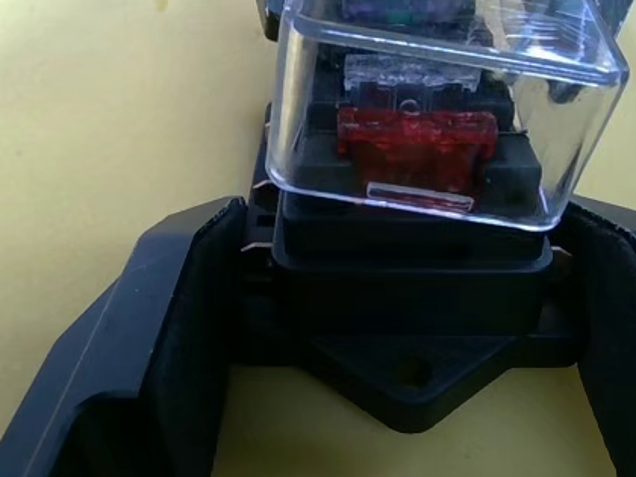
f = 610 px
Query: What's the camera's distance to the red fuse? Reply in plain English.
Result: The red fuse appears at a camera distance of 0.071 meters.
Query: Estimate the actual length of the red fuse. Reply in plain English.
Result: The real-world length of the red fuse comes to approximately 0.018 meters.
